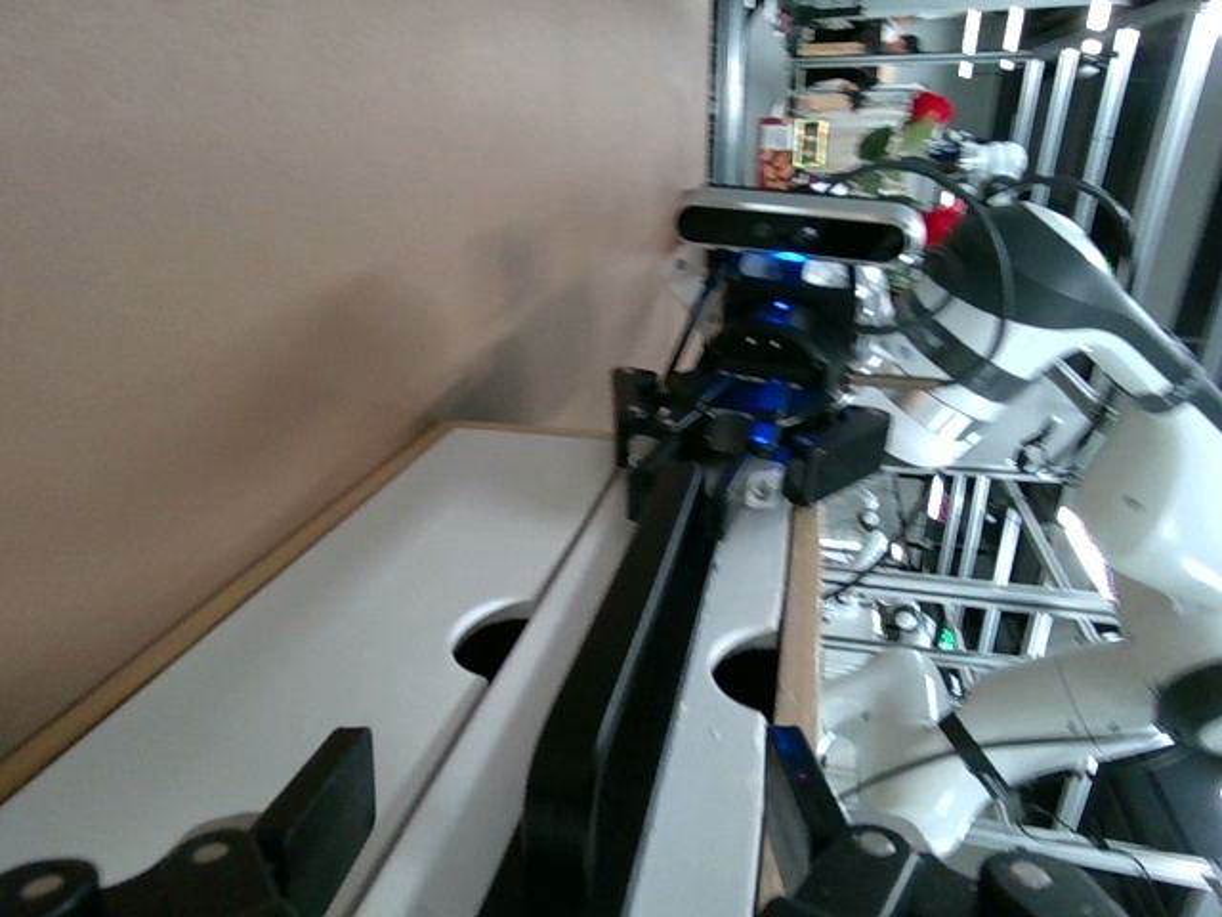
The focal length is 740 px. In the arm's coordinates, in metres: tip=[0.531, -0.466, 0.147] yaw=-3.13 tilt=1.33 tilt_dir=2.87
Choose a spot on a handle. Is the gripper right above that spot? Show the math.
Handle: at (611, 707)
Where the gripper would land: (36, 656)
Offset right in the image: about -0.001 m
Offset up in the image: about 0.012 m, after correcting for the viewing angle (in raw pixels, the point is below the landing spot)
Image right, in the arm's axes = (cos(yaw), sin(yaw)) = (cos(-3.13), sin(-3.13)) = (-1.000, -0.012)
Image up, in the arm's axes = (-sin(yaw), cos(yaw)) = (0.012, -1.000)
Move = offset right * image right + offset up * image up = -0.001 * (-1.000, -0.012) + 0.012 * (0.012, -1.000) = (0.001, -0.012) m
Goal = tip + move = (0.531, -0.466) + (0.001, -0.012) = (0.532, -0.478) m
Length of the move = sqrt(0.001^2 + (-0.012)^2) = 0.012 m
Lined up (within 0.02 m)? 0.012 < 0.02, so yes
